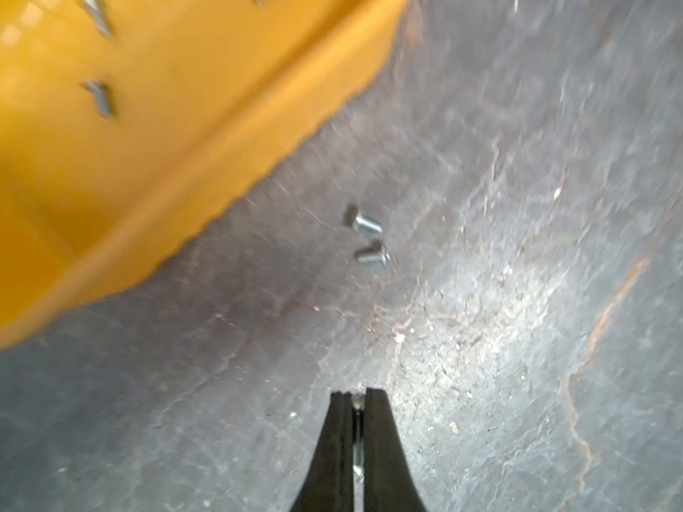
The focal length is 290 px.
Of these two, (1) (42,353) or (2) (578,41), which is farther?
(1) (42,353)

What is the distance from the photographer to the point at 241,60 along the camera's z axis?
14.9 centimetres

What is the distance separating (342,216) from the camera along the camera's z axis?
154 millimetres

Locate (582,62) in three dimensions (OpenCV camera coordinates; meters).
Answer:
(0.125, -0.094, 0.141)

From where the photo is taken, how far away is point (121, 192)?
0.518ft

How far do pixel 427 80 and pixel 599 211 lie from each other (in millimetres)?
111

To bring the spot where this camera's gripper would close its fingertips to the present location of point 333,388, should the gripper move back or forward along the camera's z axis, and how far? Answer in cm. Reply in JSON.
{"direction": "forward", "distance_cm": 6.3}

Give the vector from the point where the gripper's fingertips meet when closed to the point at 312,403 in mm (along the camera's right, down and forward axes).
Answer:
(-20, 28, 65)

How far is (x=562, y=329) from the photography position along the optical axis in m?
0.15

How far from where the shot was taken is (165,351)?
0.543 feet

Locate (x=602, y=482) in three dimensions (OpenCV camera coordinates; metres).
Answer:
(0.142, 0.115, 0.151)

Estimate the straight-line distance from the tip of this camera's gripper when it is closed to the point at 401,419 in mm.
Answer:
77

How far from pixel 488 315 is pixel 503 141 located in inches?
3.42

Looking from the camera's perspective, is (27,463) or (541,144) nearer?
(541,144)

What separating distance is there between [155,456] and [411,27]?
0.857ft

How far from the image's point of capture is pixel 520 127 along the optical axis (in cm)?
14.5

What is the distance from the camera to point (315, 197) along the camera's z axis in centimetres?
15.4

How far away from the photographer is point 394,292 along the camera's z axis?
154mm

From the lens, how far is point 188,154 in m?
0.15

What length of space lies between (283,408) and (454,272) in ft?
0.39

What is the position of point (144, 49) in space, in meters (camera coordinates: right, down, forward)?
(-0.103, -0.101, 0.152)

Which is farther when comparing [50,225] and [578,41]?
[50,225]

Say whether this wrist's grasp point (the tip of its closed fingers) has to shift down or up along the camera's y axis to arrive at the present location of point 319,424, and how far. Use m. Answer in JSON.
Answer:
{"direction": "down", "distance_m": 0.039}

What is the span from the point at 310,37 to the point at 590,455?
0.26 metres

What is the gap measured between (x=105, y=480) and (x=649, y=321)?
31.2 centimetres
